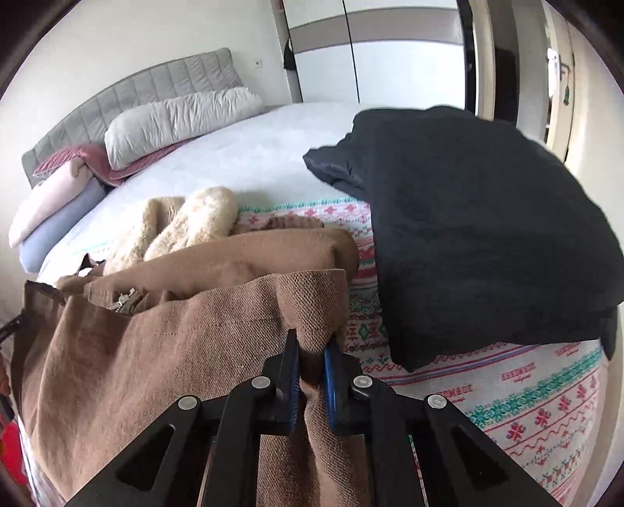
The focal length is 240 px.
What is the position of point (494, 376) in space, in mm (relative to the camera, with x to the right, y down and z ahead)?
(141, 82, 134)

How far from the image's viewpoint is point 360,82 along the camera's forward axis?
4.789 ft

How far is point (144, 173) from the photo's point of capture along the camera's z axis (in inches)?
33.64

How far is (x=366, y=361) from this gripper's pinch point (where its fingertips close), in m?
0.068

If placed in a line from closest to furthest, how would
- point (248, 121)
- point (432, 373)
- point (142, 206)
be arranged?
1. point (432, 373)
2. point (142, 206)
3. point (248, 121)

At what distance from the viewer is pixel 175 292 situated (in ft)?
0.640

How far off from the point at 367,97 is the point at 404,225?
1.934 metres

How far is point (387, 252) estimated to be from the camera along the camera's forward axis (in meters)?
0.189

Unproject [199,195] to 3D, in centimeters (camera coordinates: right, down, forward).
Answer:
(-16.5, -11.1, 31.3)

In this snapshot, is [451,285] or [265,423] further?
[451,285]

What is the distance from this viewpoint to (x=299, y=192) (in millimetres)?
386

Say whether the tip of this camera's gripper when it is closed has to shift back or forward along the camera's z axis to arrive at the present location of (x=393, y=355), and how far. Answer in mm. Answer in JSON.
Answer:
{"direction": "forward", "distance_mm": 36}

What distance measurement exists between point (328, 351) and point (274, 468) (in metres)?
0.063

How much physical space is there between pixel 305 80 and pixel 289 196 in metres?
2.181

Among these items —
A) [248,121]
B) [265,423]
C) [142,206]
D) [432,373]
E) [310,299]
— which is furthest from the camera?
[248,121]

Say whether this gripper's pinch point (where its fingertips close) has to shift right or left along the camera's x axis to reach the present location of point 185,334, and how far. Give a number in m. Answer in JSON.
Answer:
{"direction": "left", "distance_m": 0.083}

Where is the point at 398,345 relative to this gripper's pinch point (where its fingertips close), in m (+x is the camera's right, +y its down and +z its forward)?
(0.061, 0.017, 0.031)

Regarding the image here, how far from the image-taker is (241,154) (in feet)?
2.021

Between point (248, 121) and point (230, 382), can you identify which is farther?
point (248, 121)

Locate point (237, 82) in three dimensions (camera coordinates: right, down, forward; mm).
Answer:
(-597, -1510, 1414)

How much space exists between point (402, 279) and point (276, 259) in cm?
9.6

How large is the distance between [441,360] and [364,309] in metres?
0.081

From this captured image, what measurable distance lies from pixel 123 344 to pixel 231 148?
0.723 m

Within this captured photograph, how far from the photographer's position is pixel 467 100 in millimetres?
1038

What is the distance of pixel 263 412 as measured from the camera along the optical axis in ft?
0.216

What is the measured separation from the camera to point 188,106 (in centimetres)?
91.2

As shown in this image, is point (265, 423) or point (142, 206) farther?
point (142, 206)
